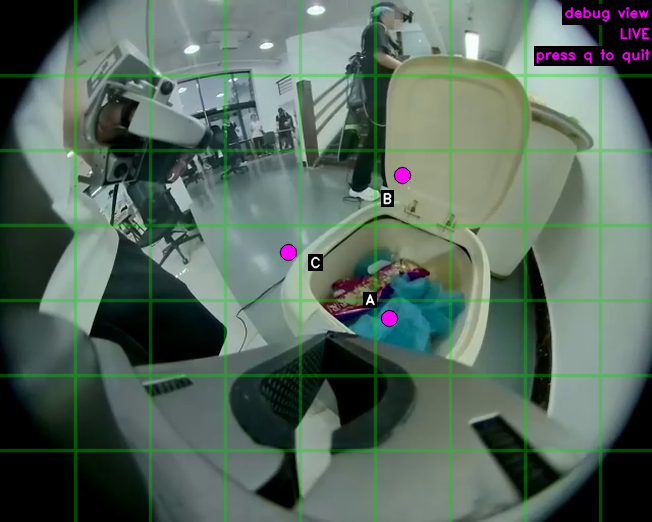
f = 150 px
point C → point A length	78.0 centimetres
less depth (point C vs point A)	point A
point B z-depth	23.1 centimetres
